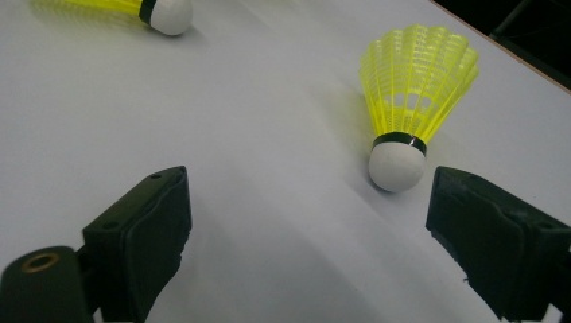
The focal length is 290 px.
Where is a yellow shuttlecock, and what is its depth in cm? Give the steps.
Location: (419, 67)
Opposite edges: (372, 151), (440, 27)
Span in pixels = √((440 - 372)² + (151 - 27)²) = 141 px
Physical span ≈ 7.0 cm
Depth = focal length × physical span / span in pixels = 290 × 7.0 / 141 = 14.4 cm
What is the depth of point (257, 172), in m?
0.135
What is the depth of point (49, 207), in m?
0.102
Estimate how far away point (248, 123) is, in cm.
15.3
